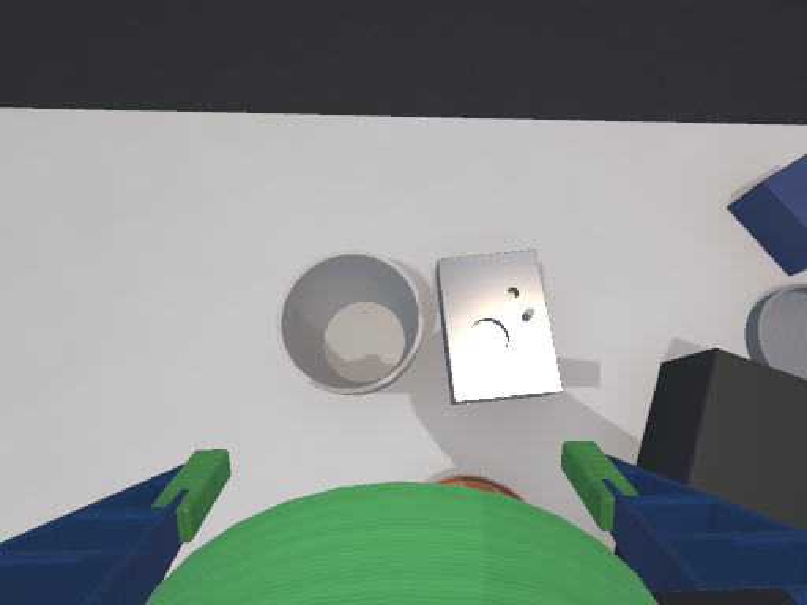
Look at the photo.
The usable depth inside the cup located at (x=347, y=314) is 2 in.
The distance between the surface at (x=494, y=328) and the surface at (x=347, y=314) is 4 in.
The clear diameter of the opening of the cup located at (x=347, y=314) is 3 in.
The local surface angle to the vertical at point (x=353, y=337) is 90 deg.
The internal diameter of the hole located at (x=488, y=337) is 1 in.
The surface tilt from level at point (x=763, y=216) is 90 deg.
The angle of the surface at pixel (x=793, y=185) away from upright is 90 deg.
